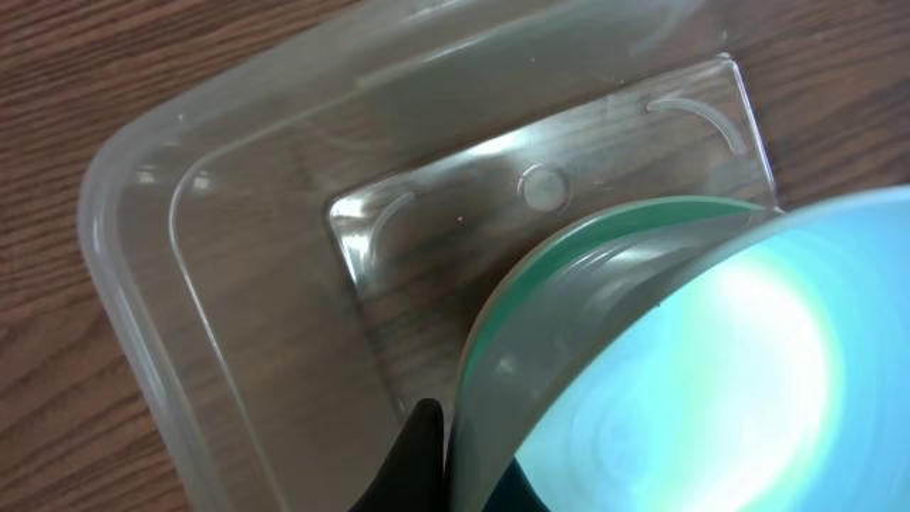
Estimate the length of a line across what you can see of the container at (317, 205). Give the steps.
Physical span ≈ 25.8 cm
Edges: (132, 366), (735, 65)
Span in pixels = √((735 − 132)² + (366 − 65)²) = 674 px
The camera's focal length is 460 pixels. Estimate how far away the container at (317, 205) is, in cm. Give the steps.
Depth = focal length × physical span ÷ span in pixels = 460 × 25.8 ÷ 674 = 17.6 cm
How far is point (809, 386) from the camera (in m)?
0.122
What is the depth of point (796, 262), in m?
0.117
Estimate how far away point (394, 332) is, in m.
0.179
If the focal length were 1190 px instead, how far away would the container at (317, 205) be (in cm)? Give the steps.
Depth = focal length × physical span ÷ span in pixels = 1190 × 25.8 ÷ 674 = 45.6 cm
